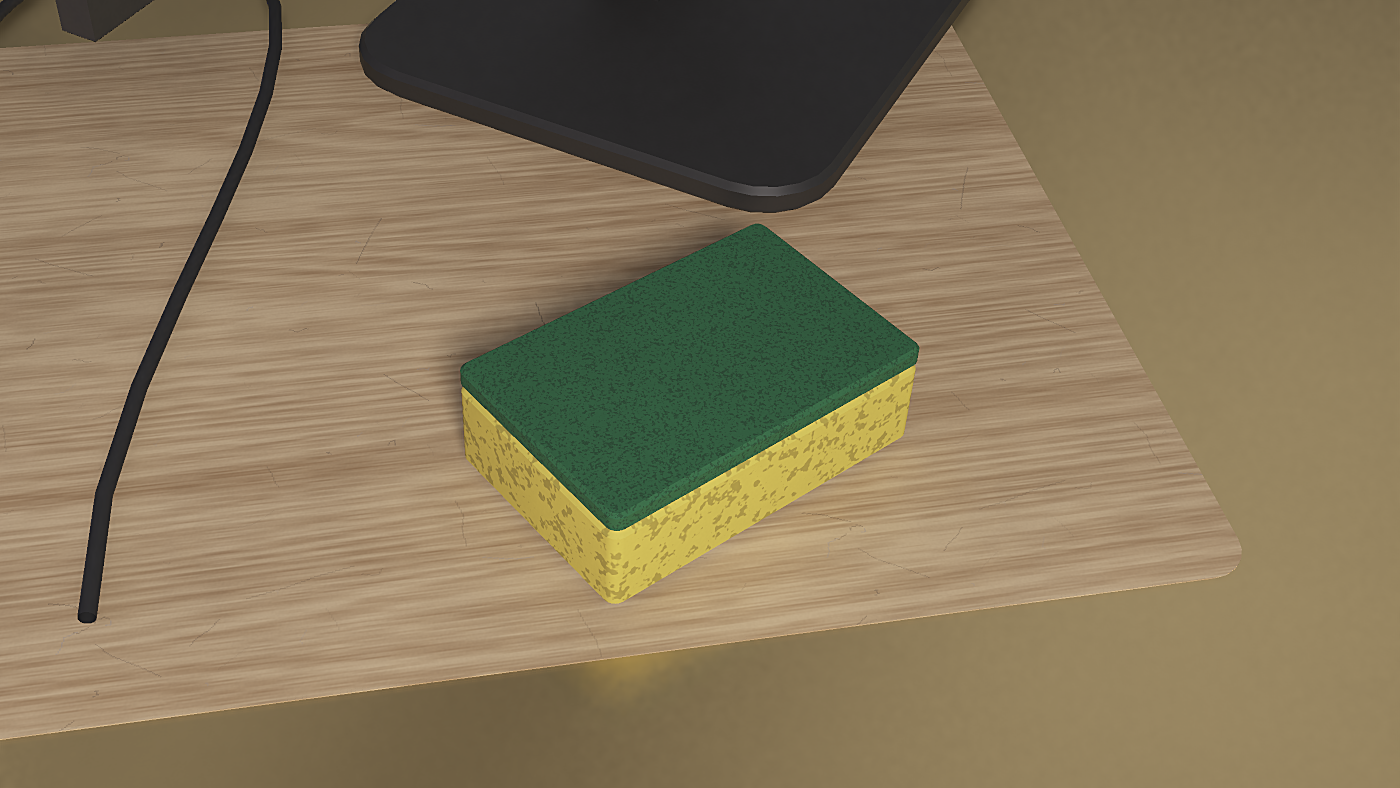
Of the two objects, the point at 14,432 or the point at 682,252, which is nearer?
the point at 14,432

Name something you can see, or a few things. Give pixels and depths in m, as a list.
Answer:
- sponge (685,407): 0.437 m

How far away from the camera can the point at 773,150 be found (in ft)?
1.82

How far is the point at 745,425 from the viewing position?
0.43 meters

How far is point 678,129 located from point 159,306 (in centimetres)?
16.7

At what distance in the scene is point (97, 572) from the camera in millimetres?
428

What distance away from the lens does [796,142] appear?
0.56 meters

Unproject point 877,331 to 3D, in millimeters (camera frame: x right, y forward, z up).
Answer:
(46, 461, 16)

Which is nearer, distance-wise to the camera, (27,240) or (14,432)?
(14,432)

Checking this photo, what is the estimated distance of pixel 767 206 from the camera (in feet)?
1.79

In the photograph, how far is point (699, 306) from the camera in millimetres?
465

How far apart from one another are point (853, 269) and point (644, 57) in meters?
0.11

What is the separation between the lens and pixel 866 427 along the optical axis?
462mm

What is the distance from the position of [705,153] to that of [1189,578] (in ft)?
0.66

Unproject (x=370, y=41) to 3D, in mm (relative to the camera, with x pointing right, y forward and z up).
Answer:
(-109, 588, 116)

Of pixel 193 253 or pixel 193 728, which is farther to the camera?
pixel 193 253

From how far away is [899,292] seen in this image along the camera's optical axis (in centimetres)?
52.4

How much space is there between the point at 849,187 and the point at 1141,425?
126 millimetres
